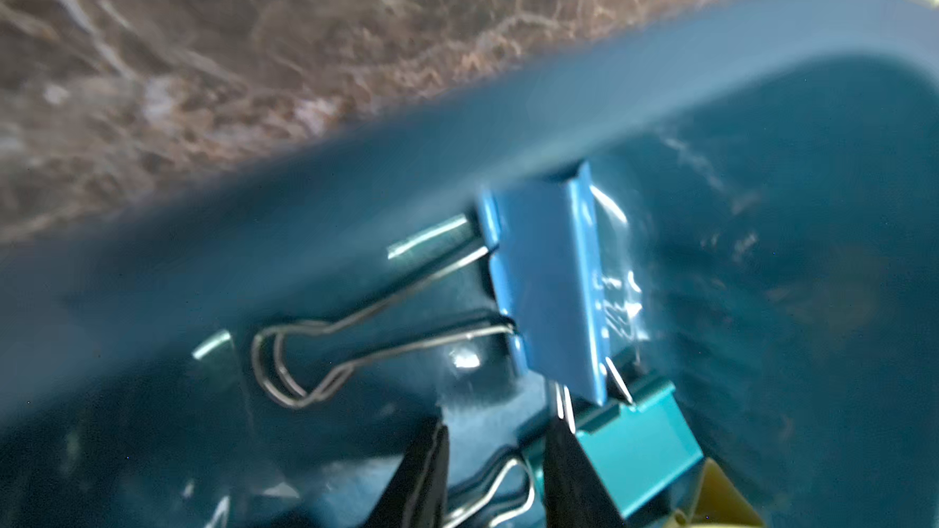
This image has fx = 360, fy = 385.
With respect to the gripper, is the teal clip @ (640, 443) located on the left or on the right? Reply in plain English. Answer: Right, I think.
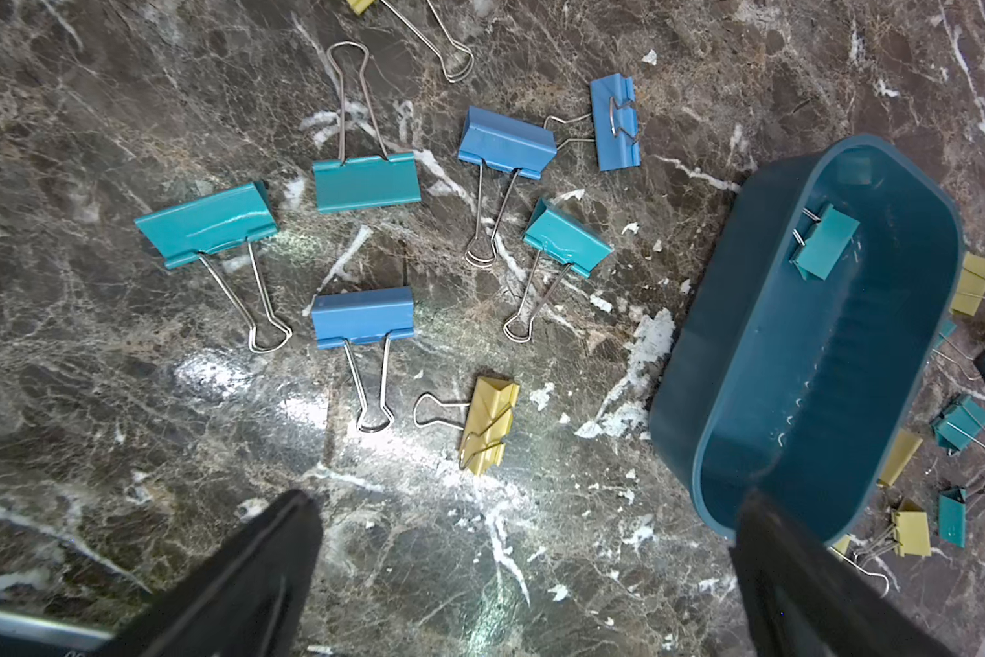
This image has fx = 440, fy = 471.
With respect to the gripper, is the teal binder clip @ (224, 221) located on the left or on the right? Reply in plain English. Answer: Left, I think.
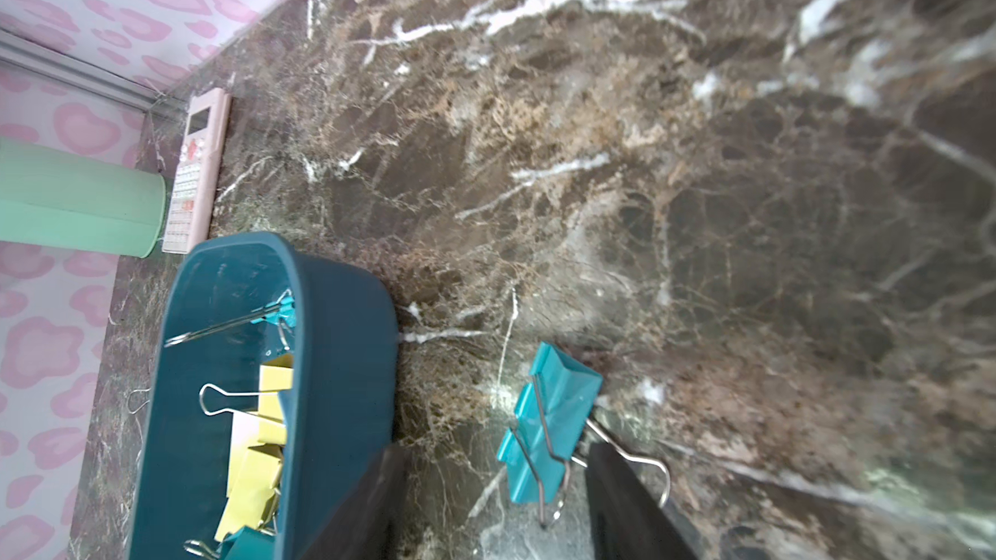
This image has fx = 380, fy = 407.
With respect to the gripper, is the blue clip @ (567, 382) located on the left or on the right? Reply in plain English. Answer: Right, I think.
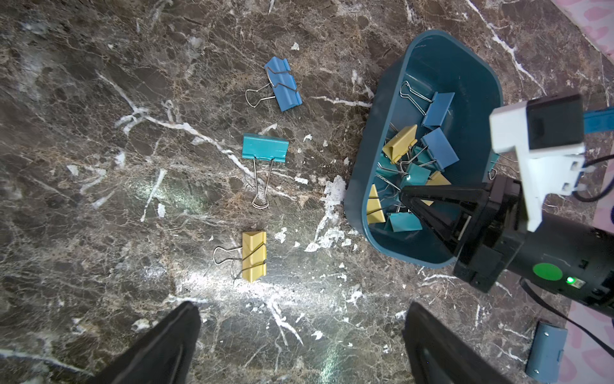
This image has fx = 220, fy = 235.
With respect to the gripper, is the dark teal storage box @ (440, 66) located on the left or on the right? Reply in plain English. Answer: Right, I think.
